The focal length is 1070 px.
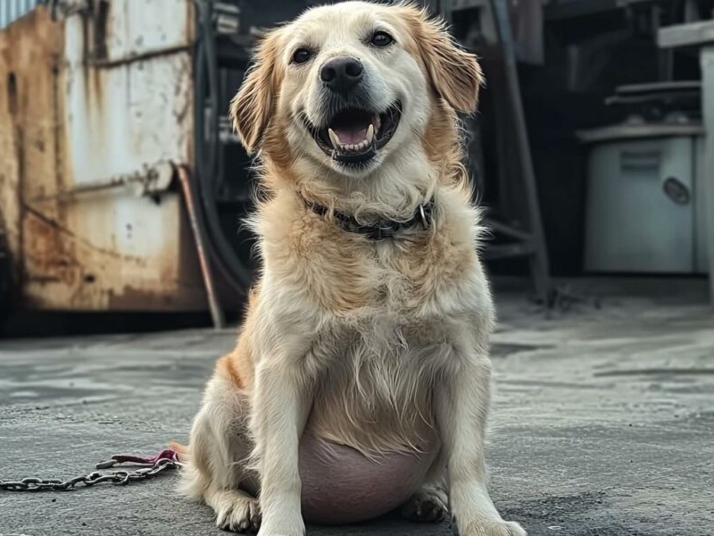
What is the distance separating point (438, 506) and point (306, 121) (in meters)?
1.05

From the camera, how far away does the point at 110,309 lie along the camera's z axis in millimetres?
8839

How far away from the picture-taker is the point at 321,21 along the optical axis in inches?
113

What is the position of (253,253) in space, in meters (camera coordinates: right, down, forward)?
(-0.74, -0.10, 7.58)

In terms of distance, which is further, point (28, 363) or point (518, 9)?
point (518, 9)

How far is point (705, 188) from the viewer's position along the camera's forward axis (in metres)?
8.51

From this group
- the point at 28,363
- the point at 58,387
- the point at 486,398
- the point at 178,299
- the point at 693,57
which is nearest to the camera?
the point at 486,398

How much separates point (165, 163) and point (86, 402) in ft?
11.5

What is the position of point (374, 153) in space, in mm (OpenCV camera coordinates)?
(44, -289, 2703)

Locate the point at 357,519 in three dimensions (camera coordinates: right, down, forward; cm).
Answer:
(0, 63, 269)

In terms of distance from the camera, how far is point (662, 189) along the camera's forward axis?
29.9ft

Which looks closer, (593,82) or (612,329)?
(612,329)

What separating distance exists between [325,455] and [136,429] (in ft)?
6.00

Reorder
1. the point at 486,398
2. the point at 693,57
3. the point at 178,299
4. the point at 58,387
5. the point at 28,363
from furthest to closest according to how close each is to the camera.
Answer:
the point at 693,57 > the point at 178,299 > the point at 28,363 > the point at 58,387 > the point at 486,398

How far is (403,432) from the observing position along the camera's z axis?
265 cm

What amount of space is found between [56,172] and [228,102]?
1626 mm

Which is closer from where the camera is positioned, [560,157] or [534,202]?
[534,202]

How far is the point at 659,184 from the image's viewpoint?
9147 mm

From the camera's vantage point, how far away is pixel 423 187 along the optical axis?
2.75 meters

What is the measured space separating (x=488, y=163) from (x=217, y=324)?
3500 millimetres

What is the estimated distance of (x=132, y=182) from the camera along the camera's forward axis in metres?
8.53

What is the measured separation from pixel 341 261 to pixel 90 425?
217cm

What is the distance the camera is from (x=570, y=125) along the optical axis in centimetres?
1043
